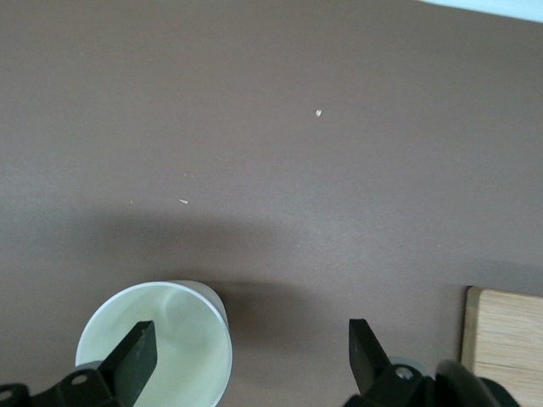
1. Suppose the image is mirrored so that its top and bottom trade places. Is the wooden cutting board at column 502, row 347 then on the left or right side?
Right
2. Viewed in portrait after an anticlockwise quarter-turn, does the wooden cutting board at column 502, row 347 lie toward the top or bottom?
Top
